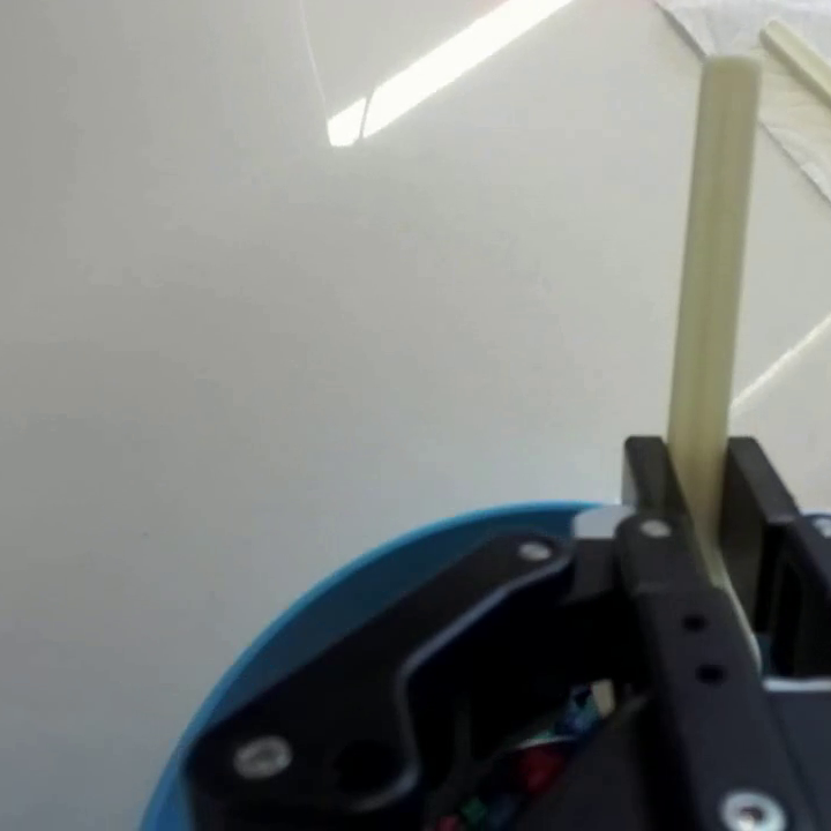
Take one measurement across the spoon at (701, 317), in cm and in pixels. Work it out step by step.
Physical size ≈ 1.1 cm
Endpoints: (677, 316), (738, 320)
Size in the image = sqrt((738 - 677)^2 + (320 - 316)^2) = 61 px
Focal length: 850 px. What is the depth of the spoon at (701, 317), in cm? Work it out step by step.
Depth = focal length * physical size / size in the image = 850 * 1.1 / 61 = 15.3 cm
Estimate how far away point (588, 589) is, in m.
0.122
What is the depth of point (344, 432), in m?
0.257
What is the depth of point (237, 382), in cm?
25.8
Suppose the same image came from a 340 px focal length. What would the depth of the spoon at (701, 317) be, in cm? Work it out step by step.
Depth = focal length * physical size / size in the image = 340 * 1.1 / 61 = 6.1 cm
